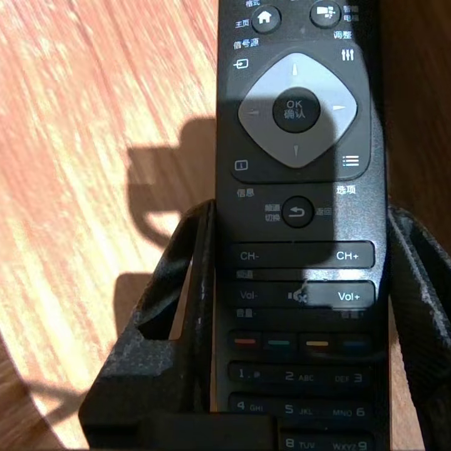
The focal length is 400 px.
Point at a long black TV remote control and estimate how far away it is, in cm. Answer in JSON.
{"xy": [301, 157], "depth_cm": 9.3}
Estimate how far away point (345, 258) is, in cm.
8.9
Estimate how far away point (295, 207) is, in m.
0.092
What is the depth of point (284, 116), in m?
0.093
